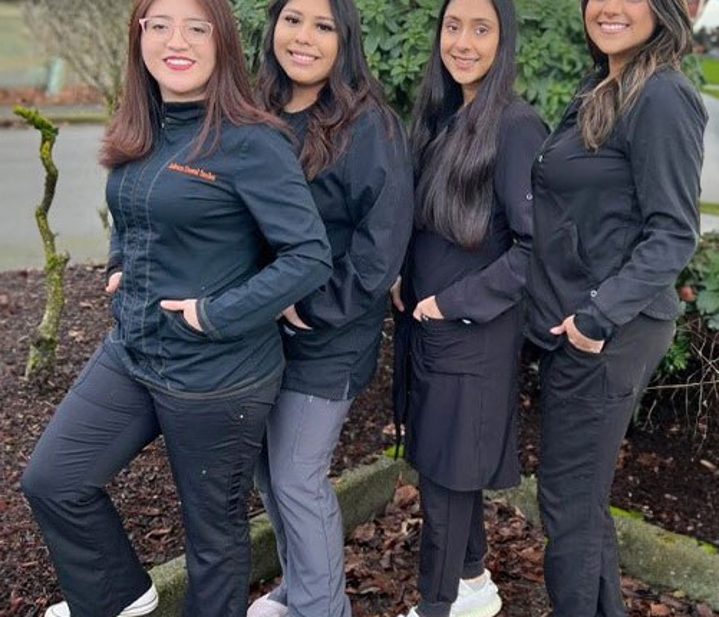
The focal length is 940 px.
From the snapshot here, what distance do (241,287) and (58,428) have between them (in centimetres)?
69

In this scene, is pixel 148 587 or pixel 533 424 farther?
pixel 533 424

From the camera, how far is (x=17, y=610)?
3051mm

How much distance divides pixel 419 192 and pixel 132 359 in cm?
97

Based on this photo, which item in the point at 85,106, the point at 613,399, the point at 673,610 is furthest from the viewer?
the point at 85,106

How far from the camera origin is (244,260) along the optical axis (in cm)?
254

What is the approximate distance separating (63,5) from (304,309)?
13.7 metres

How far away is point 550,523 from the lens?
2.74 meters

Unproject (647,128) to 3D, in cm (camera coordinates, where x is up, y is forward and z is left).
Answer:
(44, 230, -71)

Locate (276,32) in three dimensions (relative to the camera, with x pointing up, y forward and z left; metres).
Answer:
(0.81, 2.74, 0.24)

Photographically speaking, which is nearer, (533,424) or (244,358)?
(244,358)

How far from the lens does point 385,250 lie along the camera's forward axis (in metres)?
2.63

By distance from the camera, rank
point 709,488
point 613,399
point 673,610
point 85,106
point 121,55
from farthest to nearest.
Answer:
1. point 85,106
2. point 121,55
3. point 709,488
4. point 673,610
5. point 613,399

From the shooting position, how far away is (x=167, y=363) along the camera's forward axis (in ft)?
8.28

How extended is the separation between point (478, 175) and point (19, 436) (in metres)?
2.42

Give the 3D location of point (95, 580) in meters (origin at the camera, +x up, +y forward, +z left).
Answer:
(-0.79, 2.75, 0.77)

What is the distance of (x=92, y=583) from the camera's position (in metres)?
2.75

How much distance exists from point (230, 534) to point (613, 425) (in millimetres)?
1128

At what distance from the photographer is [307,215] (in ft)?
8.05

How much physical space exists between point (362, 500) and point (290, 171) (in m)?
1.76

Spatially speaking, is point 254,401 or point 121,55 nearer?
point 254,401

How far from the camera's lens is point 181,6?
2.47 metres

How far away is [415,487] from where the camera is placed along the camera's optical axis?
13.1ft
